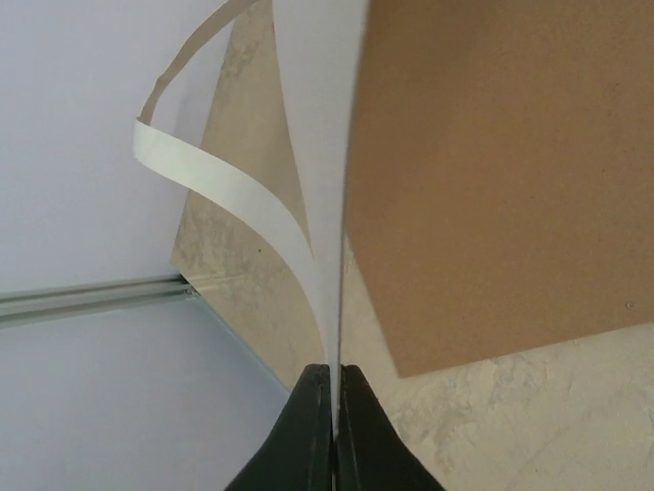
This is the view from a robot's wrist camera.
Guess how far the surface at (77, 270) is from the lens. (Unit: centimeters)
50.9 cm.
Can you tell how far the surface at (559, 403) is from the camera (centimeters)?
29.0 cm.
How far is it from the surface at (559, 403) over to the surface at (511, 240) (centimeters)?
12.4 cm.
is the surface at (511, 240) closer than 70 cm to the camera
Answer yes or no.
Yes.
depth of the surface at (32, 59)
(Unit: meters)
0.375 m.
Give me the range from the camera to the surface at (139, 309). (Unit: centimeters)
55.2 cm.
